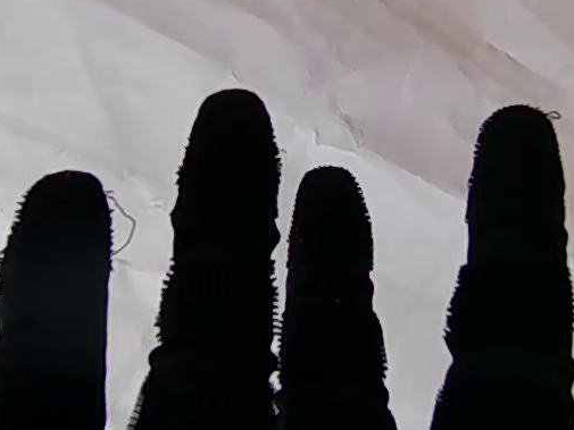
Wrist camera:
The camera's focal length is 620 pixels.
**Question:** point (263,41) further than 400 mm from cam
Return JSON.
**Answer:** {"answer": false}

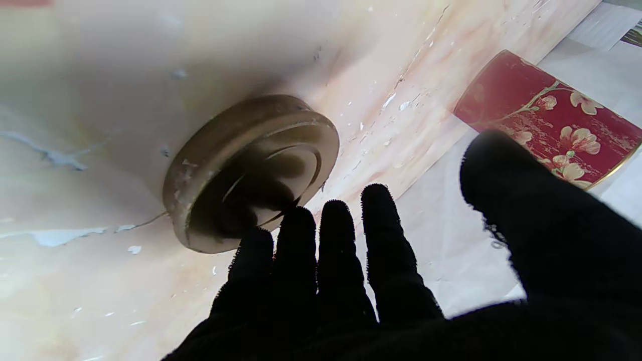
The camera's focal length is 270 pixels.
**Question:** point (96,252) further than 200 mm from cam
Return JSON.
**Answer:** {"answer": false}

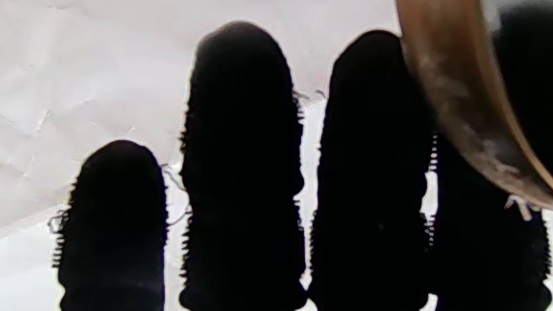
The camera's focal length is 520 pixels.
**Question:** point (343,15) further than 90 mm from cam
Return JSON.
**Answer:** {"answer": true}

